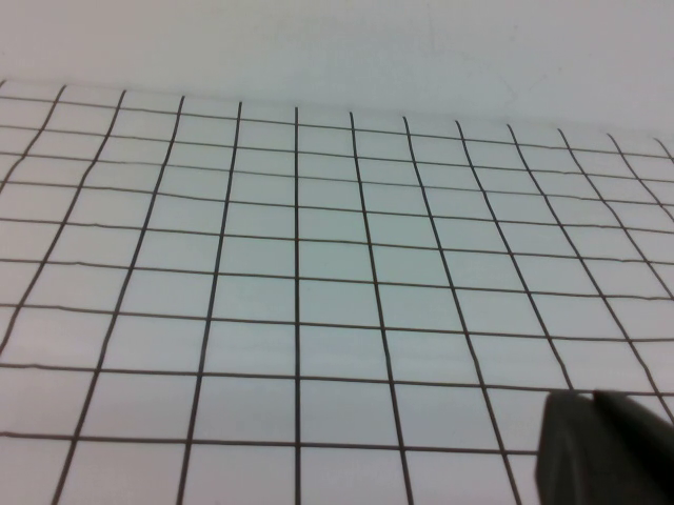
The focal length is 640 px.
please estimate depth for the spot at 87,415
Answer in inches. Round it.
13

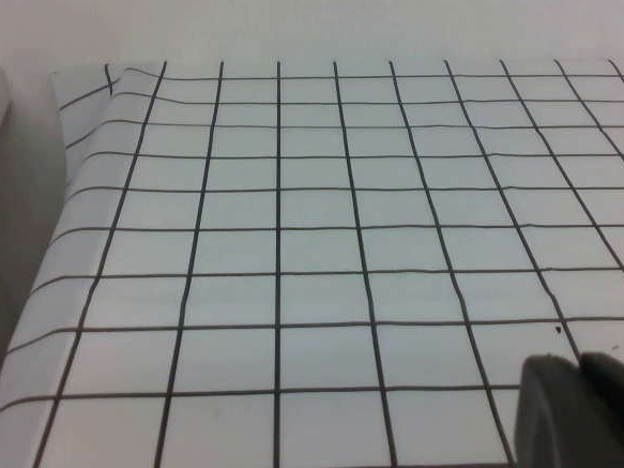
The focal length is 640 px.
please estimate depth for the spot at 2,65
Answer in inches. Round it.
21

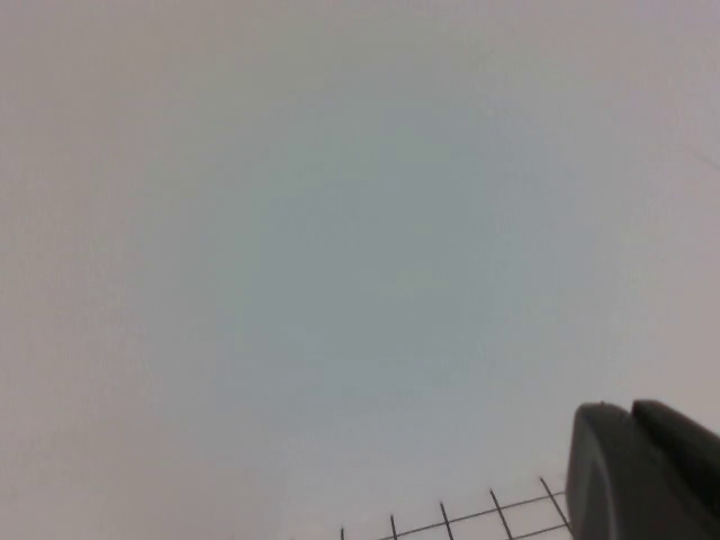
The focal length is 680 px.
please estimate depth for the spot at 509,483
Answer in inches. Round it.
24

